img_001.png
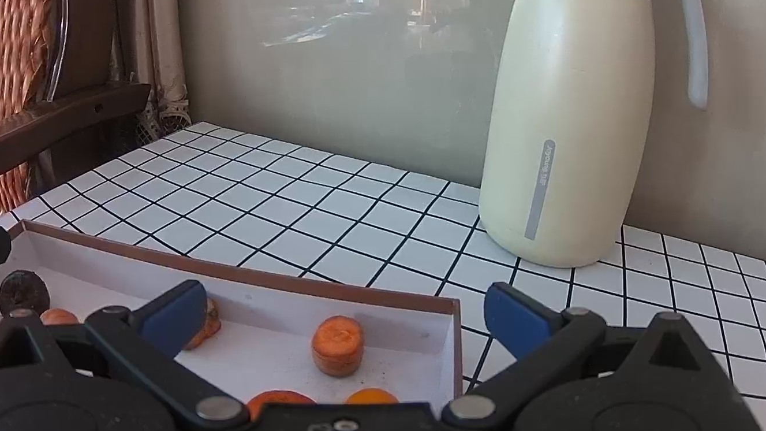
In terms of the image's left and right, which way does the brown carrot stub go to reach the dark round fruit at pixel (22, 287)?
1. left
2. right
1.
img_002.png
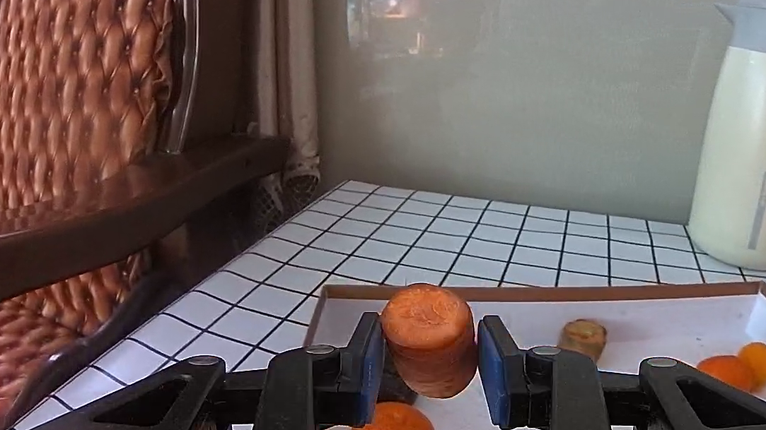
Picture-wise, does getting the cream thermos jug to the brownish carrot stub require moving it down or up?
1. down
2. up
1.
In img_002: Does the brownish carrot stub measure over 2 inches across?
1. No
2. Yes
1.
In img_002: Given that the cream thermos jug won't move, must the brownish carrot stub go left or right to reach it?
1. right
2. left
1.
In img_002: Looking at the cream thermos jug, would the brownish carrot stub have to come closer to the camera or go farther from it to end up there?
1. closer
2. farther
2.
